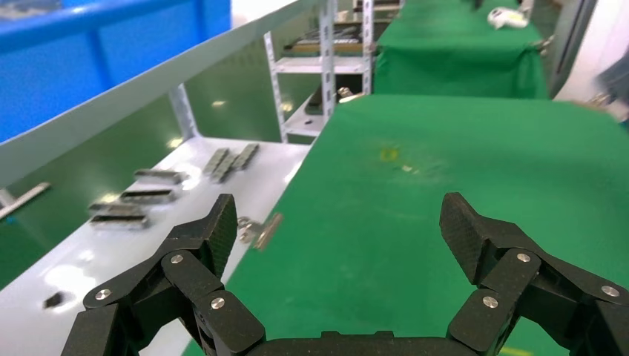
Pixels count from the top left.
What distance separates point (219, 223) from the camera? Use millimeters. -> 132 millimeters
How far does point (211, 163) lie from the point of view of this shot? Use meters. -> 0.760 meters
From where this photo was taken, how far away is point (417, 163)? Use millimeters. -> 593 millimeters
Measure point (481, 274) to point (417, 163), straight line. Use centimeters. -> 49.0 centimeters
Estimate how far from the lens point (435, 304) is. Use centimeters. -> 37.2 centimeters
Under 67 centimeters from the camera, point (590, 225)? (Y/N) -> Y
